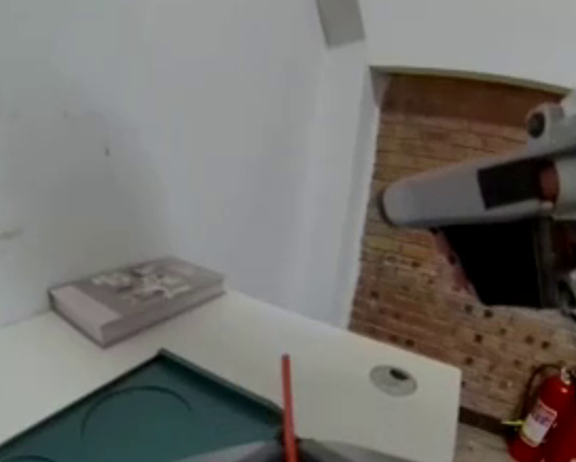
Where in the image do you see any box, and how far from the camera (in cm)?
73,452, 15.2 centimetres

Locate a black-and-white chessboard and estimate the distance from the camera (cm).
no black-and-white chessboard in view

